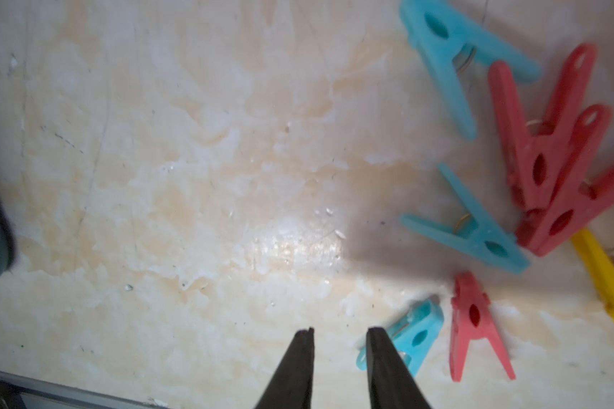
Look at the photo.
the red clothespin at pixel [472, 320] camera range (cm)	11.7
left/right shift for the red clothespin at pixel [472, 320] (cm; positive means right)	6.1
